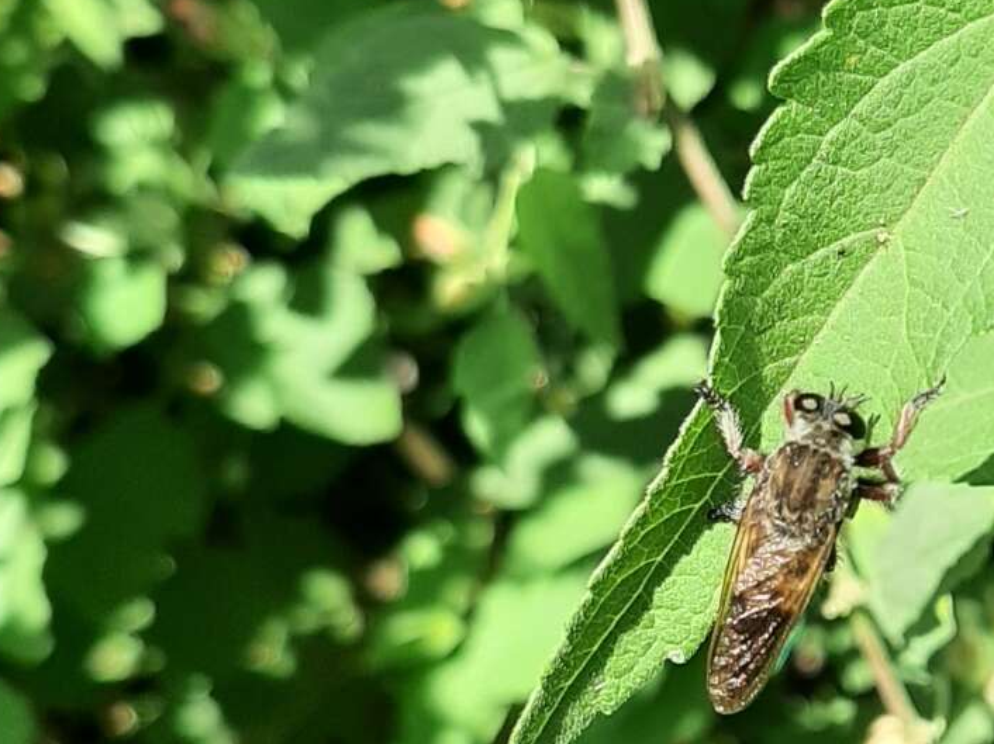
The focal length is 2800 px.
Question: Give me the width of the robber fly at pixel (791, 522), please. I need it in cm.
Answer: The robber fly at pixel (791, 522) has a width of 0.9 centimeters.

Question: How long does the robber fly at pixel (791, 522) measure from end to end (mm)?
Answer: The true length of the robber fly at pixel (791, 522), not its pixel size, is 26 millimeters.

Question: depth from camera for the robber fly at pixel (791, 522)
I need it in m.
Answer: Seen from the camera, the robber fly at pixel (791, 522) lies at a depth of 0.216 meters.

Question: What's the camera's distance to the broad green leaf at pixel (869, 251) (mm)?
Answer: The z-distance from the camera to the broad green leaf at pixel (869, 251) is 156 millimeters.

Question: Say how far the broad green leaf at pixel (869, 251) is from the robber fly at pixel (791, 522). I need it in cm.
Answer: Taking depth into account, the broad green leaf at pixel (869, 251) and the robber fly at pixel (791, 522) are 6.3 centimeters apart.

